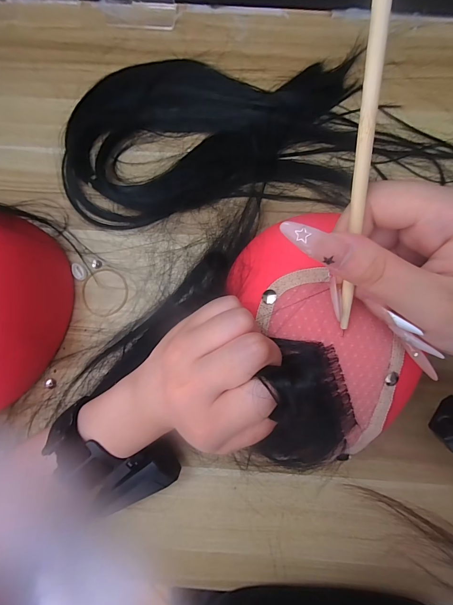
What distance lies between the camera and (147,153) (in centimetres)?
32.9

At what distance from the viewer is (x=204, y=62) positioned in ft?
1.136

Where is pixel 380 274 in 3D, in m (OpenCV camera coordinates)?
(0.066, -0.012, 0.124)

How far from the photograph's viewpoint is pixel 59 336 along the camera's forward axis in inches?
11.46

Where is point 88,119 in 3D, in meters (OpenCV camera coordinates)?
(-0.146, -0.195, 0.334)

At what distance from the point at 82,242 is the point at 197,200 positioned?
0.414 ft

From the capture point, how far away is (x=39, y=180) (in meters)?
0.328

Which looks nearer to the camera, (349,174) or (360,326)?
(360,326)

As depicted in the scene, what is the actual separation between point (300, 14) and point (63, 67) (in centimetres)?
27.6

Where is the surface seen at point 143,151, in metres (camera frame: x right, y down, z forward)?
(-0.088, -0.160, 0.330)

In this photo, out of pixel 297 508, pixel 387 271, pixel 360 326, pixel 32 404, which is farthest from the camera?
pixel 32 404

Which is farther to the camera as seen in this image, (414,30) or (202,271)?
(414,30)

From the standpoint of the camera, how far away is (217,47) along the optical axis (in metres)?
0.349

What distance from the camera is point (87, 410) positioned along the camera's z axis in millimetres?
218

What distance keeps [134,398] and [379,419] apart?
15.8 cm

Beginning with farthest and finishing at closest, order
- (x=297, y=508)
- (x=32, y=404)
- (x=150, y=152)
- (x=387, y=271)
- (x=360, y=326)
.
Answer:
(x=150, y=152) → (x=32, y=404) → (x=297, y=508) → (x=360, y=326) → (x=387, y=271)

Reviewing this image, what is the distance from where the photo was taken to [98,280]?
1.008 ft

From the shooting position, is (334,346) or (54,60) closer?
(334,346)

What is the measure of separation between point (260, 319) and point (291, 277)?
0.103 feet

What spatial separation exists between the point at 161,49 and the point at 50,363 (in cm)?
36.3

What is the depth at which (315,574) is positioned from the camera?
0.805 feet

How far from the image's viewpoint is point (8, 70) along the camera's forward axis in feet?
1.201

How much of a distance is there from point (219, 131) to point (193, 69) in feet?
0.272
